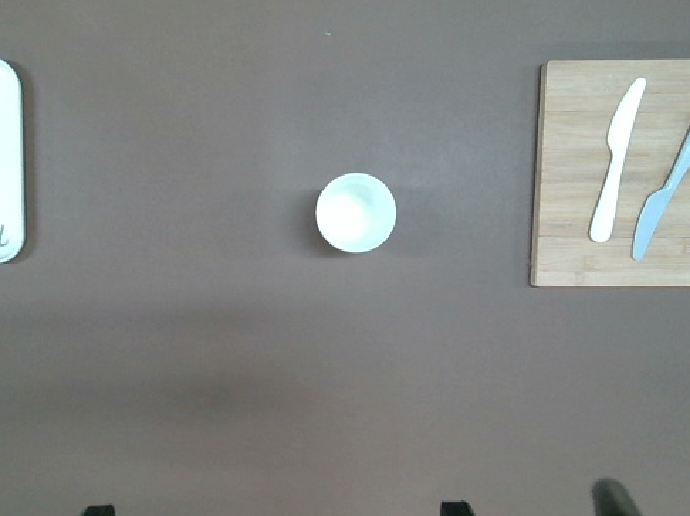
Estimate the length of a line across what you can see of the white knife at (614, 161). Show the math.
True span: about 17.0 cm
Edges: (596, 241), (633, 81)
Apparent span = sqrt((633 - 596)^2 + (241 - 81)^2) = 164 px
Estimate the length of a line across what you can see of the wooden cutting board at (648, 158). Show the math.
True span: about 23.8 cm
Edges: (648, 60), (648, 285)
Apparent span = 285 - 60 = 225 px
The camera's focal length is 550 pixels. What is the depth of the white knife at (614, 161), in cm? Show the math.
Depth = focal length * true span / apparent span = 550 * 17.0 / 164 = 57.0 cm
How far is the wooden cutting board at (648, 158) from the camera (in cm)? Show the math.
Depth = focal length * true span / apparent span = 550 * 23.8 / 225 = 58.2 cm
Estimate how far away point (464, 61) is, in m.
0.584
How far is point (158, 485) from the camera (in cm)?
65.6
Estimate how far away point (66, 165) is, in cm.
60.3
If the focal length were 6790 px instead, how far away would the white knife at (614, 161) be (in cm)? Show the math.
Depth = focal length * true span / apparent span = 6790 * 17.0 / 164 = 703.8 cm
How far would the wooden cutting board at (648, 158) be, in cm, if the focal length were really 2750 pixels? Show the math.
Depth = focal length * true span / apparent span = 2750 * 23.8 / 225 = 290.9 cm
